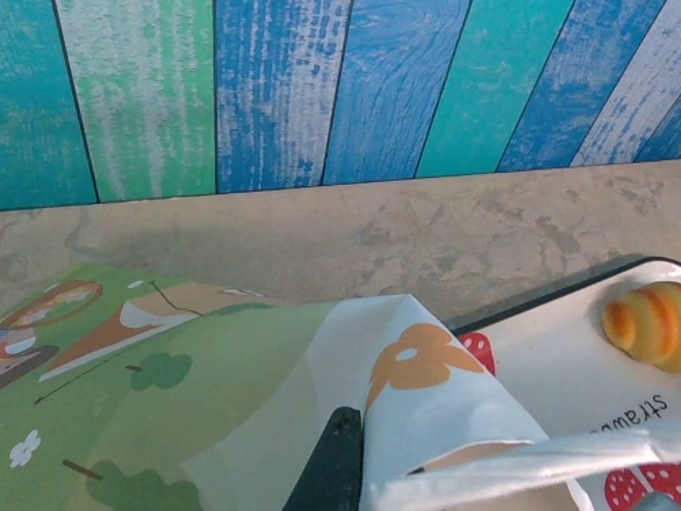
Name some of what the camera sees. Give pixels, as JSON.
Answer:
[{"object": "white loop handle", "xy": [602, 446]}]

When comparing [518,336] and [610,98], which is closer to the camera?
[518,336]

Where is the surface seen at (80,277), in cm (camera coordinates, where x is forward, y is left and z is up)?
(36.0, 17.3, -1.5)

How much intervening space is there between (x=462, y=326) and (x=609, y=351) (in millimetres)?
124

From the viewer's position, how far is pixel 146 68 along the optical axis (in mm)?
368

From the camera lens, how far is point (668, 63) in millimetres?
500

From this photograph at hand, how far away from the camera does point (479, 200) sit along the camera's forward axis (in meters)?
0.49

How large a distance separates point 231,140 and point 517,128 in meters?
0.27

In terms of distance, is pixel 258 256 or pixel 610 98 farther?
pixel 610 98

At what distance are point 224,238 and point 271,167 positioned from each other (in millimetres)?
84

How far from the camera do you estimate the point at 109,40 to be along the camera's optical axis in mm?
347

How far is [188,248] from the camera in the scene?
404mm

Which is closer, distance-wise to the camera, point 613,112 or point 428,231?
point 428,231

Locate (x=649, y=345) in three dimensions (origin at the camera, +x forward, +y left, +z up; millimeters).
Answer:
(382, -228, -67)

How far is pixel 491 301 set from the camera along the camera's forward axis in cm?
41.9

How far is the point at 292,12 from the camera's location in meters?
0.37

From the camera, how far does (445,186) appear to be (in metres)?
0.50

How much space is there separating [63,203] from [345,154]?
0.24 metres
